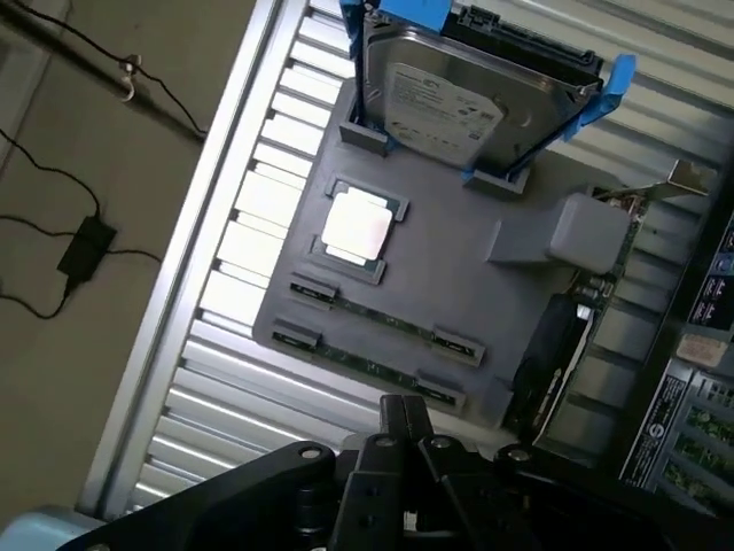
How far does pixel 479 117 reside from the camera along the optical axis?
0.227 meters

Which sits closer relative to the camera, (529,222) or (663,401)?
(529,222)

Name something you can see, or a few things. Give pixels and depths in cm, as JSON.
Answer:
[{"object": "CPU chip", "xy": [357, 225], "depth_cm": 31.4}, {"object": "hard drive", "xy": [447, 98], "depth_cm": 21.9}, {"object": "grey fixture", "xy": [447, 277], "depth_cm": 32.7}]

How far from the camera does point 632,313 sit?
13.32 inches

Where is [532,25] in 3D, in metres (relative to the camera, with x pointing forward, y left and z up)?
(0.329, -0.123, 0.188)

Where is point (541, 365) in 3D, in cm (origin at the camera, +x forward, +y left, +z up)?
(27.1, -10.6, -5.1)

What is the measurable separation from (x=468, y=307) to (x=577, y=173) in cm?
12.4

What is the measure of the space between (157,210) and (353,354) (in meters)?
1.016

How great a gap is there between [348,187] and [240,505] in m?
0.255

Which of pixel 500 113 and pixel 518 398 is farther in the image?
pixel 518 398

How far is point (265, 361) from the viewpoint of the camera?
0.341 metres

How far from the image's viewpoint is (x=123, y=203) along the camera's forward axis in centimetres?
116.9

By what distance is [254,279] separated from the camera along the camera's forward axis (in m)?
0.342

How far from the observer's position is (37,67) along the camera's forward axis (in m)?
1.150

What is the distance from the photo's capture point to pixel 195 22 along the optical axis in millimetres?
1158

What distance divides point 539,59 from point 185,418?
0.333 metres

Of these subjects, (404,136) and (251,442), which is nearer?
(404,136)

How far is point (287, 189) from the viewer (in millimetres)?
336
